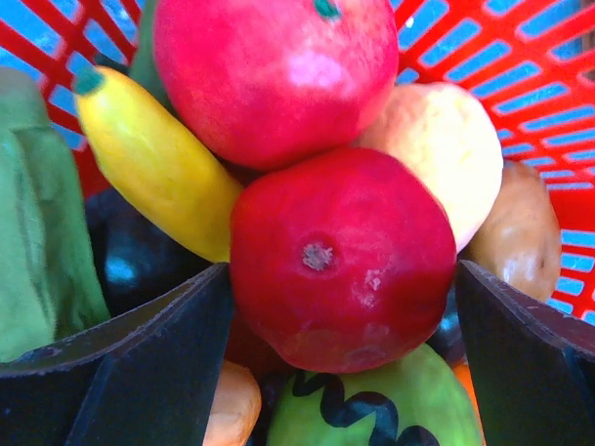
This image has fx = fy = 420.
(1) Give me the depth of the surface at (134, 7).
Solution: 7.3 inches.
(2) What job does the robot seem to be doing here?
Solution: Picking or placing produce in a basket
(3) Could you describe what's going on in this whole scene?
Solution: A red plastic basket with slotted sides is filled with colourful pieces that look like fruit and vegetables, possibly toy ones. There are red, yellow, green, brown and dark pieces piled together, and a bright blue surface shows through the slots. Two dark gripper fingers reach in from the bottom of the view.
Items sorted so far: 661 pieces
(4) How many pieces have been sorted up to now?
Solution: So far, 661 pieces have been sorted.
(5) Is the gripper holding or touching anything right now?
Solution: The gripper's dark fingers are on either side of a round red fruit-like object and appear to be gripping it.
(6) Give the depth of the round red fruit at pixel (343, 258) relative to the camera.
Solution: Looks like 4.3 inches.
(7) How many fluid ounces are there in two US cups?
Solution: Two US cups hold 16 US fluid ounces.
